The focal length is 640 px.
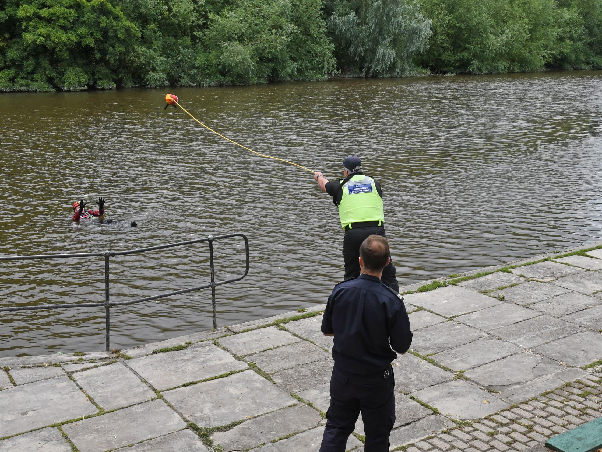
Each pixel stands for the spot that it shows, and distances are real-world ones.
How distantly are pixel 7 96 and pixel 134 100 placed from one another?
803 centimetres

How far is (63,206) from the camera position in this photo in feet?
47.6

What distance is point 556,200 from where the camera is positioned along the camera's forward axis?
15128mm

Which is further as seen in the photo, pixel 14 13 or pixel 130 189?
pixel 14 13

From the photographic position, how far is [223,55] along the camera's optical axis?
43.7 meters

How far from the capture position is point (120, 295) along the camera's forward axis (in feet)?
31.7

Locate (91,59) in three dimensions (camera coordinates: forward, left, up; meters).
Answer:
(43.60, 14.39, 11.43)

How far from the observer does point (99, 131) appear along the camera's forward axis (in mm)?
24792

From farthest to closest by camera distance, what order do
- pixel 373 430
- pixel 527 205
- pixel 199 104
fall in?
pixel 199 104 → pixel 527 205 → pixel 373 430

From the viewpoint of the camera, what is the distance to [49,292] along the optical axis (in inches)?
384

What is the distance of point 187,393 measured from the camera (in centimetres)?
609

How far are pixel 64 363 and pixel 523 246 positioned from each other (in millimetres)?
8420

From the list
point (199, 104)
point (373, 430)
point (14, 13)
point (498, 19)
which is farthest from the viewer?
point (498, 19)

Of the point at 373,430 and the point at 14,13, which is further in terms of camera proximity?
the point at 14,13

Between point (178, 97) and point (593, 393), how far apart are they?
3356cm

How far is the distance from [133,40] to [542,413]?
139 ft

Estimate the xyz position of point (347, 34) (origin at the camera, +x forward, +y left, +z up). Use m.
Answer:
(50.95, -3.69, 15.25)

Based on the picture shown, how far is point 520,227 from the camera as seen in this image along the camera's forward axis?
13.1 meters

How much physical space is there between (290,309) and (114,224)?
17.5 ft

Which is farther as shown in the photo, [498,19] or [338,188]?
[498,19]

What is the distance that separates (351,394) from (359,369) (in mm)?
182

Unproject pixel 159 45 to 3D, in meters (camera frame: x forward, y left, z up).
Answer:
(45.14, 10.03, 12.81)

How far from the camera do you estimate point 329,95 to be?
38583 mm
